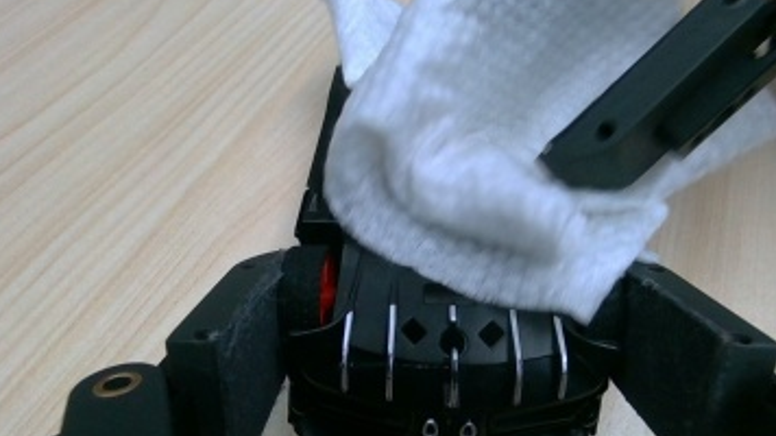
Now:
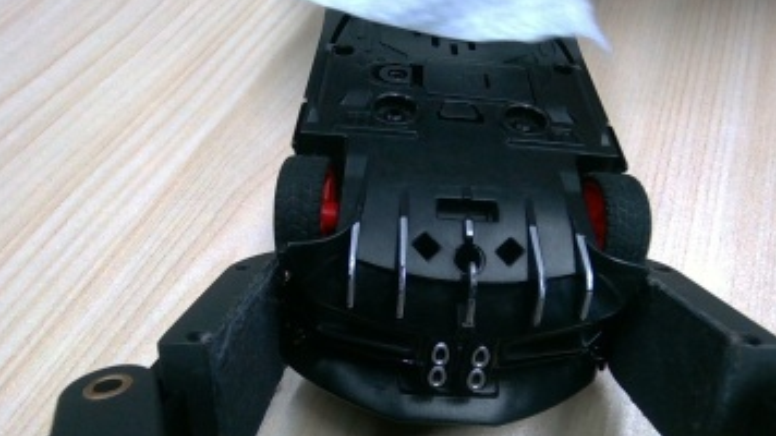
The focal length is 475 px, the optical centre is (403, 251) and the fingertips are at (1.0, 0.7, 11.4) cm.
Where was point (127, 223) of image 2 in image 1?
[112, 266]
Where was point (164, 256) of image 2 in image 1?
[147, 299]
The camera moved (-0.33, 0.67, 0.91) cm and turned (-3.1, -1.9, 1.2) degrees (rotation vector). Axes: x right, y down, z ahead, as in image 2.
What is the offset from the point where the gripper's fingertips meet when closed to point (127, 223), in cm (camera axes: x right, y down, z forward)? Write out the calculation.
In image 1: (112, 266)
Lens distortion: small
Without the rotation = (112, 266) rotated by (3.1, 1.9, -1.2) degrees = (134, 246)
Shift in y = 246 − 223 = 23 px
Pixels from centre = 246 − 251 = -5 px
Depth = (focal length × move down − pixels from centre × move ahead) / shift = (475 × 0.67 − (-5) × 0.91) / 23 = (318.25 − (-4.55)) / 23 = 322.8 / 23 = 14.0 cm
Right of the camera = (x − centre x) × depth / focal length = (127 − 403) × 14.0 / 475 = -8.1 cm
Down from the camera = (y − centre y) × depth / focal length = (223 − 251) × 14.0 / 475 = -0.8 cm
Offset = (right, down, depth) − fingertips = (-8.1, -0.8, 14.0) − (1.0, 0.7, 11.4) = (-9.1, -1.5, 2.6) cm
Would the fingertips close on that exact spot? no
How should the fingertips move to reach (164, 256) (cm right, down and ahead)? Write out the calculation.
In image 1: (147, 299)
Lens distortion: small
Without the rotation = (147, 299) rotated by (3.1, 1.9, -1.2) degrees = (169, 278)
Shift in y = 278 − 256 = 22 px
Pixels from centre = 278 − 251 = 27 px
Depth = (focal length × move down − pixels from centre × move ahead) / shift = (475 × 0.67 − 27 × 0.91) / 22 = (318.25 − 24.57) / 22 = 293.68 / 22 = 13.3 cm
Right of the camera = (x − centre x) × depth / focal length = (164 − 403) × 13.3 / 475 = -6.7 cm
Down from the camera = (y − centre y) × depth / focal length = (256 − 251) × 13.3 / 475 = 0.1 cm
Offset = (right, down, depth) − fingertips = (-6.7, 0.1, 13.3) − (1.0, 0.7, 11.4) = (-7.7, -0.6, 1.9) cm
Would the fingertips close on that exact spot? no
